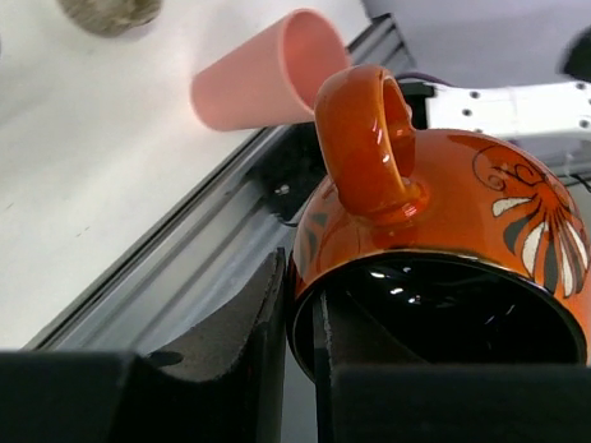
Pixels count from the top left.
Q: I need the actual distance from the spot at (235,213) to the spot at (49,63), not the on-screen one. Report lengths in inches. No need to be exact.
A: 8
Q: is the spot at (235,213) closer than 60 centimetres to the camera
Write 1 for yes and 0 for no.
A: 1
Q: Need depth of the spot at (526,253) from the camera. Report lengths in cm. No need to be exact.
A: 10
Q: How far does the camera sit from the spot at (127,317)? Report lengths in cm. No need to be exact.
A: 40
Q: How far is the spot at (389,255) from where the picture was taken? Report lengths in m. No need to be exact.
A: 0.10
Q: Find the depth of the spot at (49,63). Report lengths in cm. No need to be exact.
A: 37
